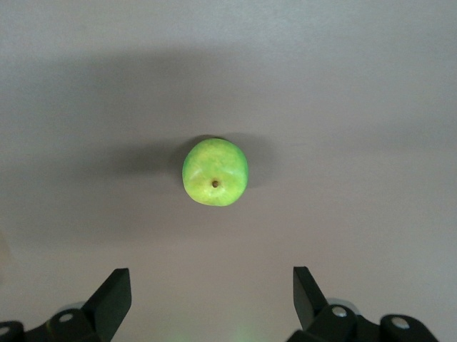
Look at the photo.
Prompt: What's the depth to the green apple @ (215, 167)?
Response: approx. 31.2 cm

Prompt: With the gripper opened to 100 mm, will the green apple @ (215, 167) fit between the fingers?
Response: yep

